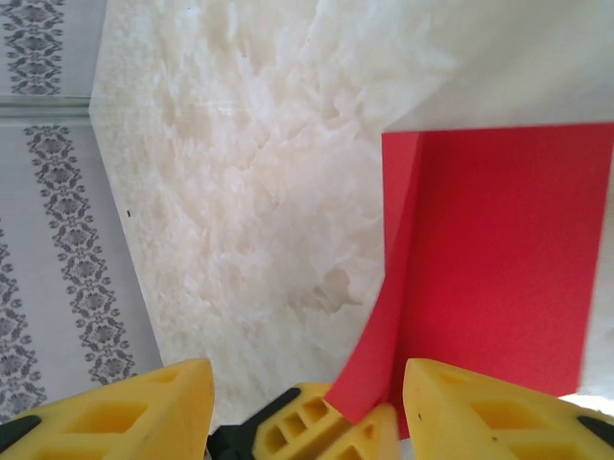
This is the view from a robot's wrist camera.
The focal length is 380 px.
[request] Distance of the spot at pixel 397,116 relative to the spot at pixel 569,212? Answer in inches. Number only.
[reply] 3.3
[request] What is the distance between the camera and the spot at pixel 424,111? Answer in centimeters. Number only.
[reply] 16.9
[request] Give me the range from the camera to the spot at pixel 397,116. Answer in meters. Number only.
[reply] 0.180
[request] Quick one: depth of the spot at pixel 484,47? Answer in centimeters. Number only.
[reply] 14.4
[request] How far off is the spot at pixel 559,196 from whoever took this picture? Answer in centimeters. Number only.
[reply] 13.4
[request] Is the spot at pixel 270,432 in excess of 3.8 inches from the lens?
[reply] Yes.
